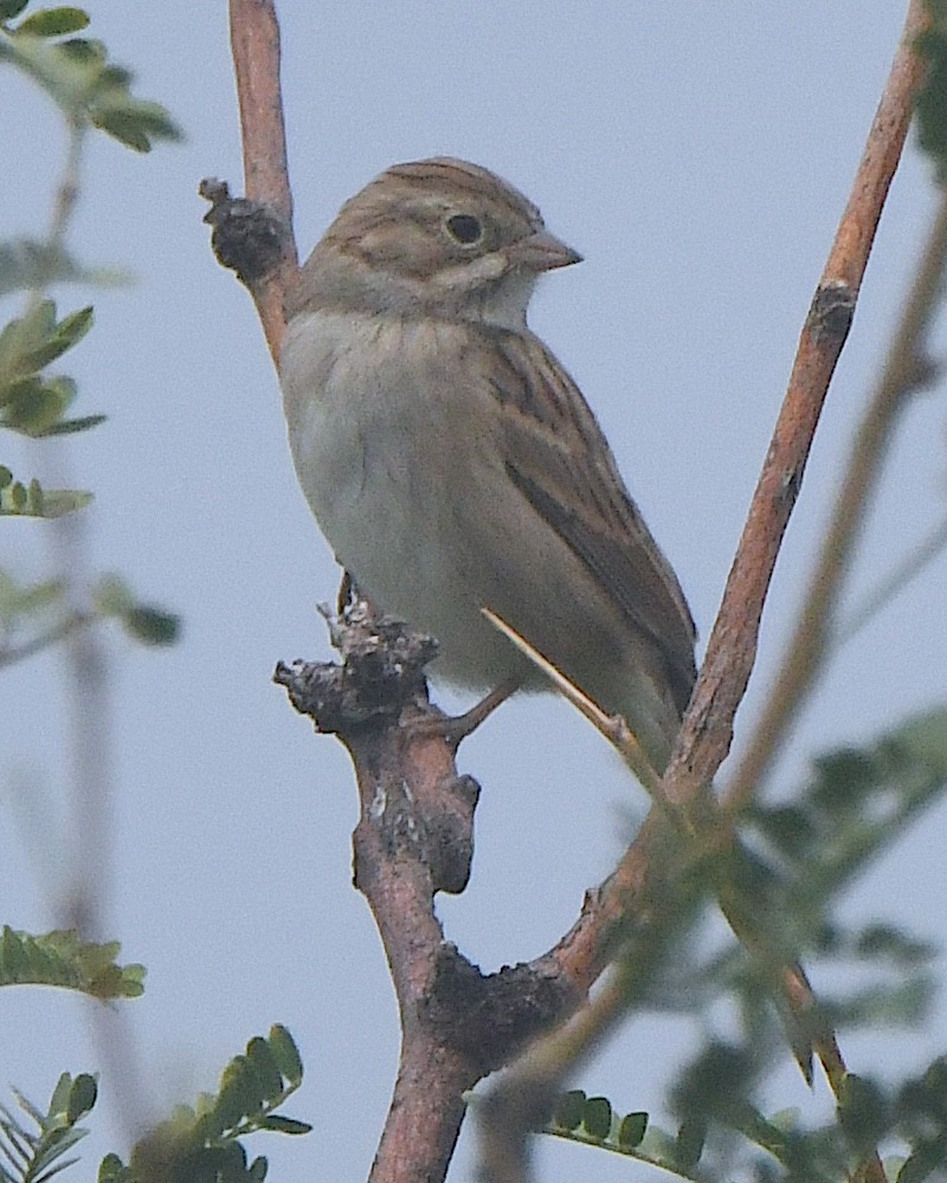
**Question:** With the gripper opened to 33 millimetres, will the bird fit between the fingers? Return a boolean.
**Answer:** false

